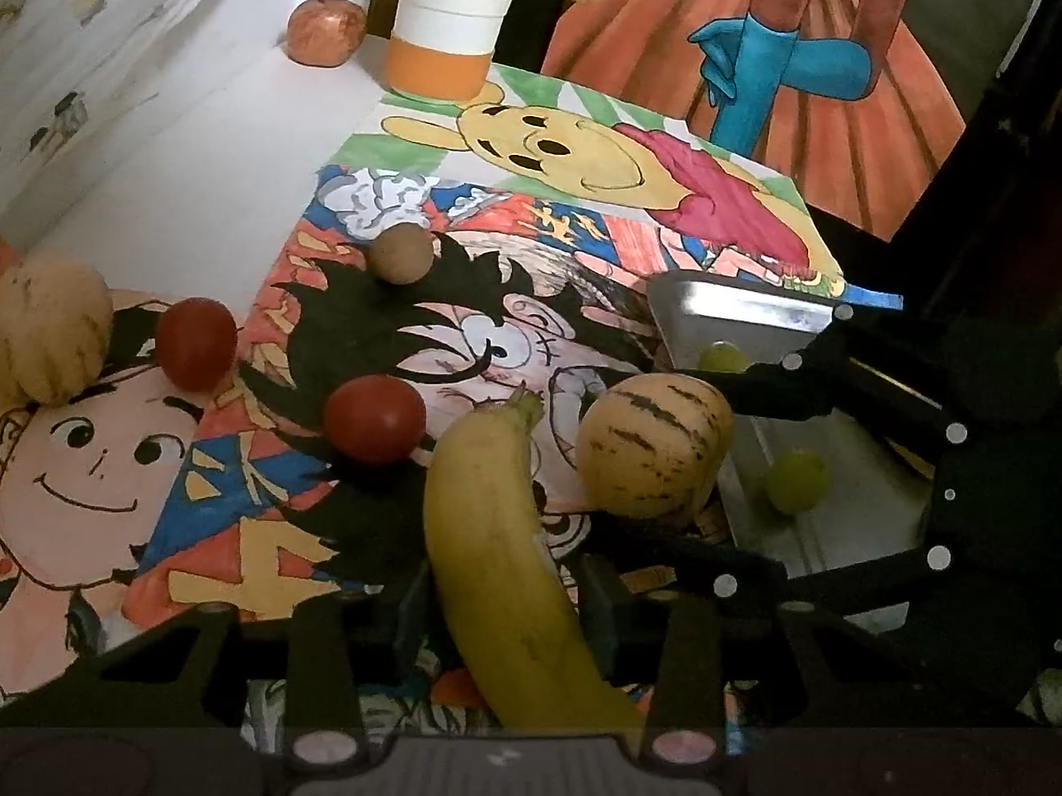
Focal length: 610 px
**With axes x forward, y left, z up, give the vector in m that goes from the camera to the yellow banana.**
(0.148, 0.001, -0.038)

**Can you work out the 3D position of the orange-and-white jar relative to the camera? Please use x forward, y left, z up and give the numbers in m.**
(0.377, 0.041, 0.278)

